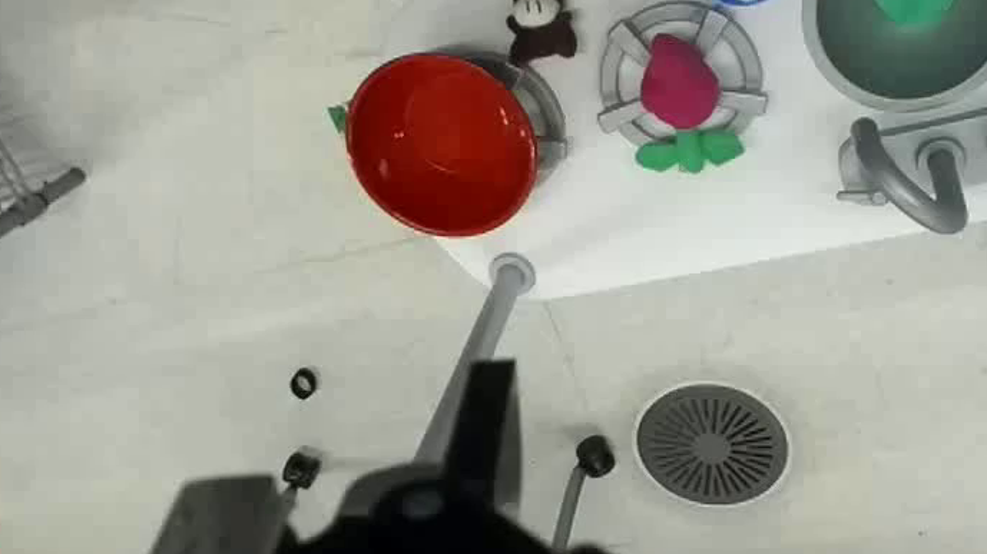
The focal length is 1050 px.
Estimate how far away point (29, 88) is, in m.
1.582
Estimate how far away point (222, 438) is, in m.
1.879
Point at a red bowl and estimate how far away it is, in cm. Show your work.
Position in the image: (439, 125)
Edges: (347, 146), (535, 146)
Size in pixels = 535 - 347 = 188 px
Real size ≈ 15.9 cm
Distance = focal length × real size / size in pixels = 1050 × 15.9 / 188 = 88.8 cm
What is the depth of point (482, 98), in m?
0.884
